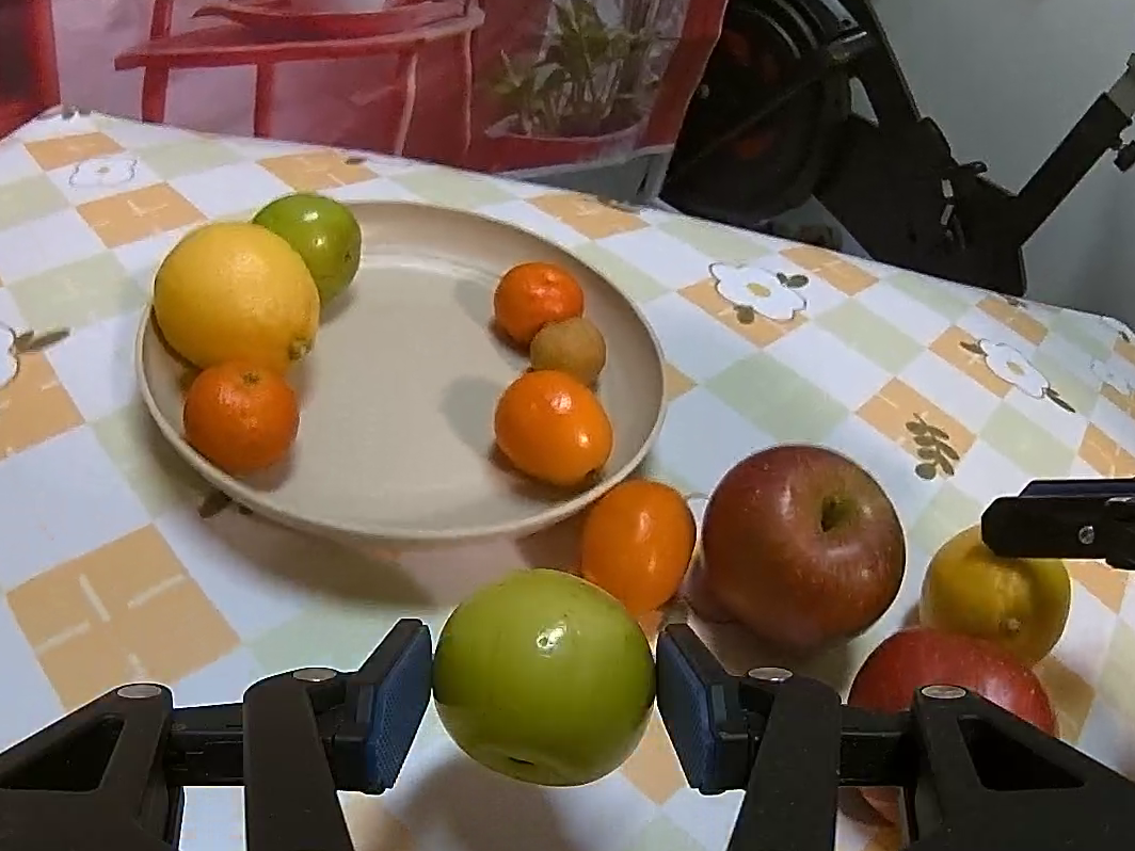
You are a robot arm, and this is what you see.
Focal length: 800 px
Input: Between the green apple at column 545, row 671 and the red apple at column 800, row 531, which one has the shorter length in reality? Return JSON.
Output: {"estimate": "green apple"}
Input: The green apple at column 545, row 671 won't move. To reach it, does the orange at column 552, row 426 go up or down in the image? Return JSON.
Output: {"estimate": "down"}
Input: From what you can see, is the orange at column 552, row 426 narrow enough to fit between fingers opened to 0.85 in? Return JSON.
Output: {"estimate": false}
